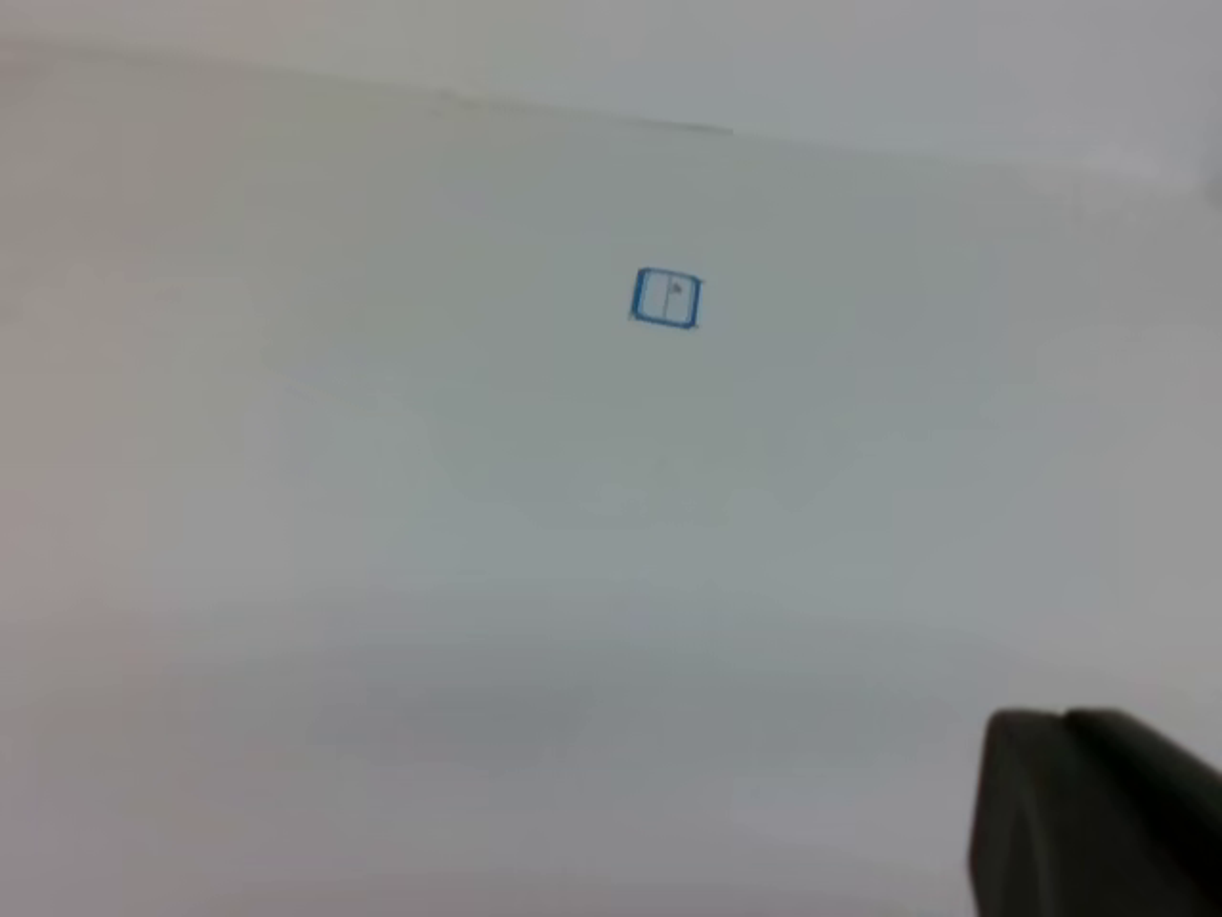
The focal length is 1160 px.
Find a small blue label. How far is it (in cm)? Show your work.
Position in the image: (669, 295)
Opposite edges: (634, 292), (700, 304)
Size in pixels = √((700 - 634)² + (304 - 292)²) = 67 px
True size ≈ 2.6 cm
Distance = focal length × true size / size in pixels = 1160 × 2.6 / 67 = 45.0 cm
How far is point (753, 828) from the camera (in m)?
0.29
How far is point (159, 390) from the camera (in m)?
0.36
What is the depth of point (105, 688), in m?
0.28
